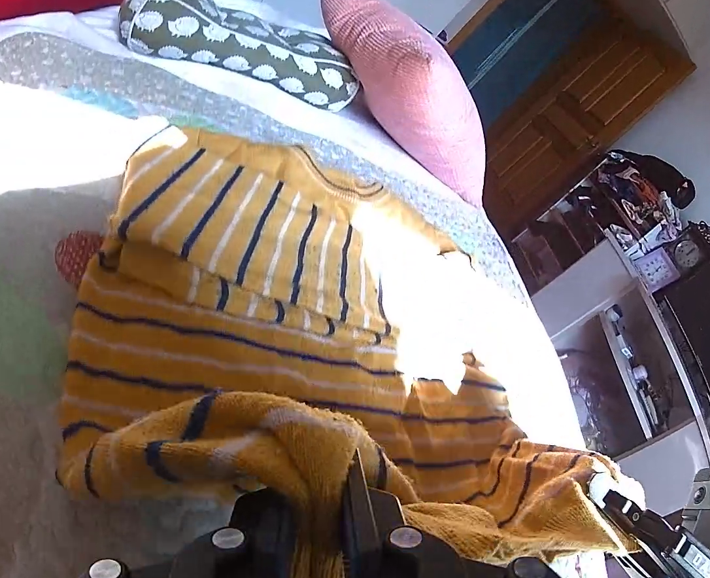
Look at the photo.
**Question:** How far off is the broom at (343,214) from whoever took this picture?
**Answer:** Not in this picture.

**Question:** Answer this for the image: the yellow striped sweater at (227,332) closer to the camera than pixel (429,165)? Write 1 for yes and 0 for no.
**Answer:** 1

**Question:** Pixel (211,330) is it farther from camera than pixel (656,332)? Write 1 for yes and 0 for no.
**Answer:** 0

